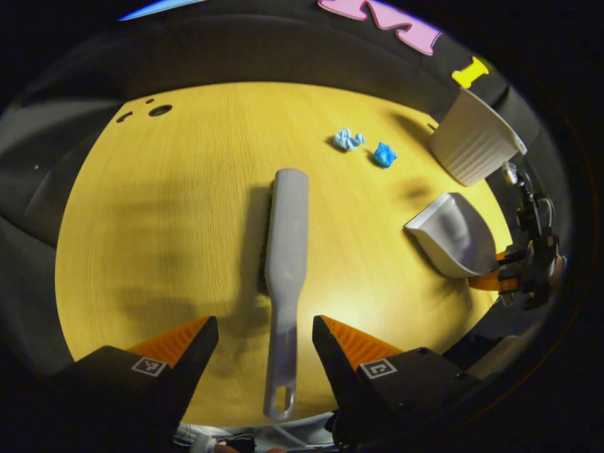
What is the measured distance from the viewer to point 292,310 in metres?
0.140

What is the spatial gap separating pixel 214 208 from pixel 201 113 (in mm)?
232

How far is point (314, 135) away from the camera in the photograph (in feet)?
1.032

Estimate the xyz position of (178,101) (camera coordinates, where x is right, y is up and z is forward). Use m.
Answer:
(-0.244, 0.309, 0.286)

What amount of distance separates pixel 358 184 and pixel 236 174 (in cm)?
18.0

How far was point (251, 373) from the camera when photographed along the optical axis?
0.499 feet

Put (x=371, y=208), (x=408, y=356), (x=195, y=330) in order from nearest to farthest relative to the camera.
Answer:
(x=408, y=356) < (x=195, y=330) < (x=371, y=208)

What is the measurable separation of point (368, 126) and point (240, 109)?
270 millimetres

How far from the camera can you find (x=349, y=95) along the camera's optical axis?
0.434 meters

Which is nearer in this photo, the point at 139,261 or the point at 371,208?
the point at 139,261

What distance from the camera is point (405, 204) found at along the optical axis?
304mm

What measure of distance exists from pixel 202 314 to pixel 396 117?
0.651 metres

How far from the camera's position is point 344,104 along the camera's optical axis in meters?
0.393

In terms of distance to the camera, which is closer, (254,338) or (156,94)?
(254,338)

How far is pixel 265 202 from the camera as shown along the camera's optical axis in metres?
0.238

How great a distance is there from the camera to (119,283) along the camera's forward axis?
14.8 cm

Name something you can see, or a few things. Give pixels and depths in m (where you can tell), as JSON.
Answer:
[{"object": "grey broom", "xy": [285, 251]}, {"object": "wooden desktop", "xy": [167, 220], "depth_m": 0.196}, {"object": "white ribbed garbage bin", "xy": [472, 146]}]

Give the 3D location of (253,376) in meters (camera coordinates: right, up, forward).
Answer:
(-0.042, -0.180, 0.151)
